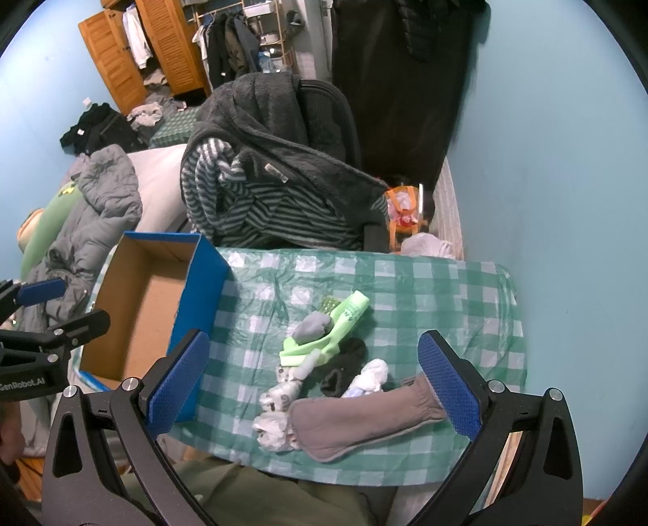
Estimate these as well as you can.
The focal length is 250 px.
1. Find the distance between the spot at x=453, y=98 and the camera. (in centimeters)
About 68.3 cm.
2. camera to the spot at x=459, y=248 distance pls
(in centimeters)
About 75.4 cm.
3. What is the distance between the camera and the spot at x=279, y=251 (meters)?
About 0.466 m.
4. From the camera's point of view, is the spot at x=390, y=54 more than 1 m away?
No.
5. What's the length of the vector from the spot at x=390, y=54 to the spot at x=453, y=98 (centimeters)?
About 29.1 cm.
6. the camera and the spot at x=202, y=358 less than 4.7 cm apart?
No.
